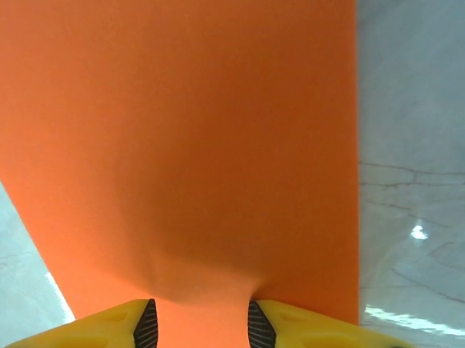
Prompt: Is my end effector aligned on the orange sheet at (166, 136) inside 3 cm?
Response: no

